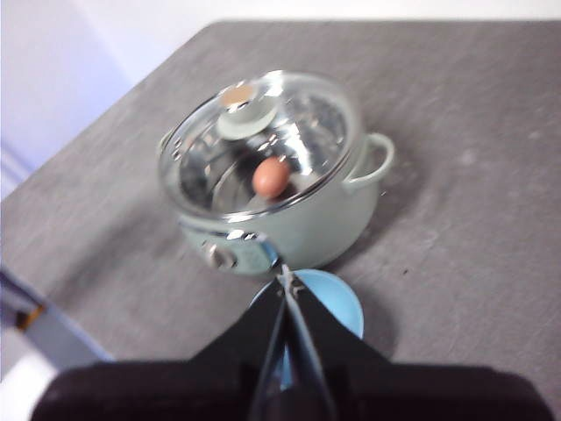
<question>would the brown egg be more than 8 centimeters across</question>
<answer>no</answer>
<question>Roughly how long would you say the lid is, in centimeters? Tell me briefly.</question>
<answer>The maximum extent of the lid is roughly 22.7 centimeters.</answer>
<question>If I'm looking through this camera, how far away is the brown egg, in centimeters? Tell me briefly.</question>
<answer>The brown egg lies at roughly 47.4 centimeters from the camera.</answer>
